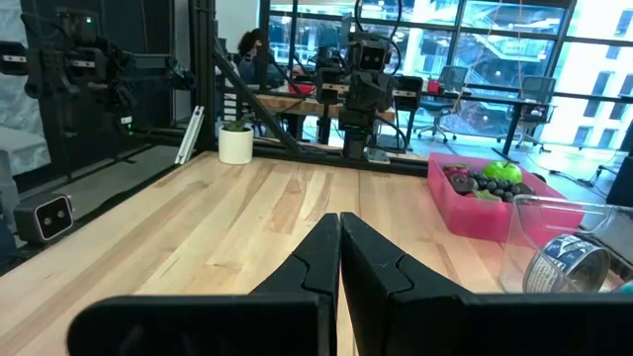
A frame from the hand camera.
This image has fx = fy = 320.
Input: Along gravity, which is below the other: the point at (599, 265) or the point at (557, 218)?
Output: It's the point at (557, 218).
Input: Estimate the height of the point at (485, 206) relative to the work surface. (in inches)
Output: Its height is 2.2 in.
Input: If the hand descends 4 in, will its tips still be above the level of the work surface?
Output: Yes
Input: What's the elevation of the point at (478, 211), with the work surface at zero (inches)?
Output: Its height is 1.9 in.
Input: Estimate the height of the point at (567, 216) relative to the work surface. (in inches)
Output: Its height is 2.3 in.
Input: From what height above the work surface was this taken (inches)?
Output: It's 9.6 in up.
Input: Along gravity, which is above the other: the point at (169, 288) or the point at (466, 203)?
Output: The point at (466, 203) is higher.
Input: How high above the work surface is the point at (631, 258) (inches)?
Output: It's 0.8 in up.
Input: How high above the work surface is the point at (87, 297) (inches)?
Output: Its height is 0.0 in.
